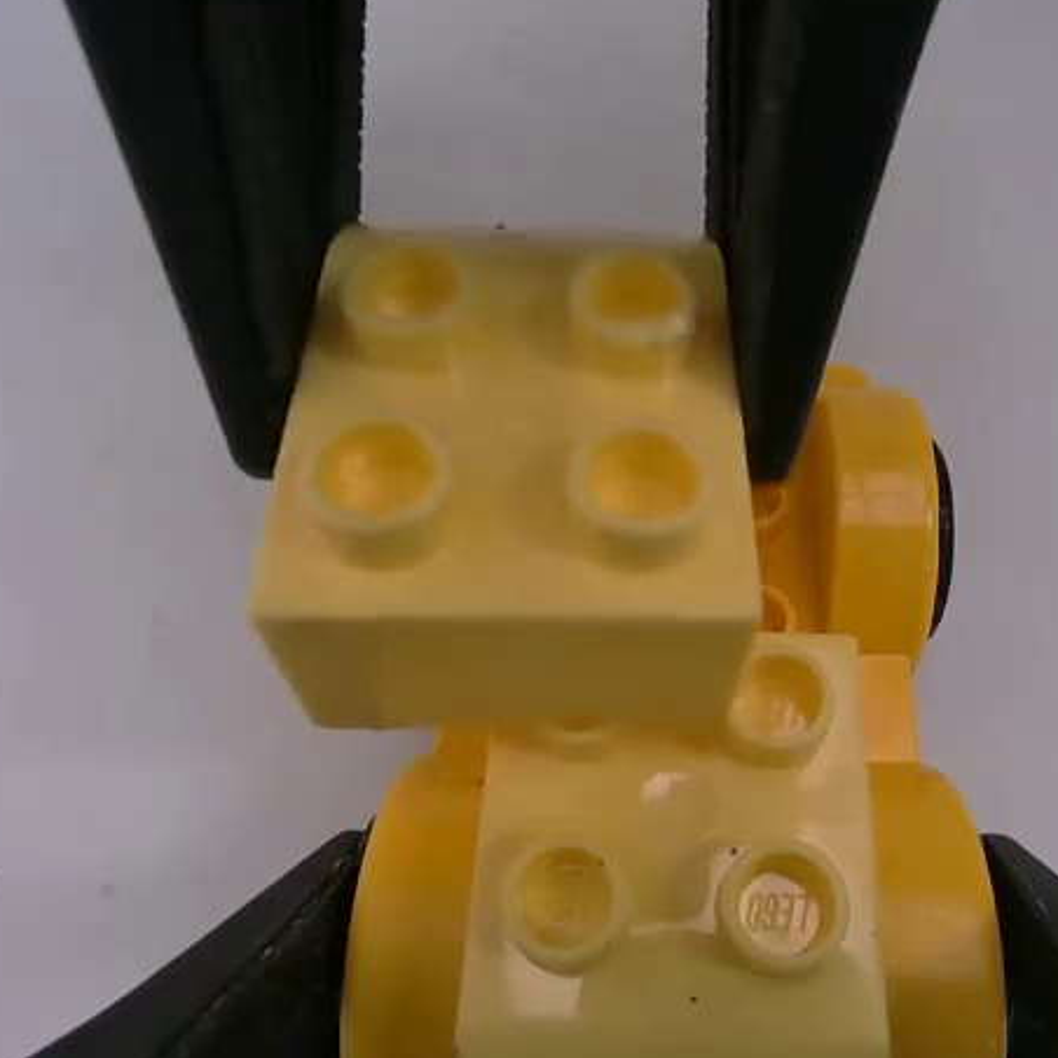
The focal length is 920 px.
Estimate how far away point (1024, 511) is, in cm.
13.3
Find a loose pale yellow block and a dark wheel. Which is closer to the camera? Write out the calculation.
Loose pale yellow block: pixel (513, 595), depth ≈ 5.9 cm
Dark wheel: pixel (944, 546), depth ≈ 10.3 cm
Depths: 5.9 < 10.3
Answer: loose pale yellow block
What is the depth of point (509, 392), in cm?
6.6
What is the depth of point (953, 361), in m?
0.15
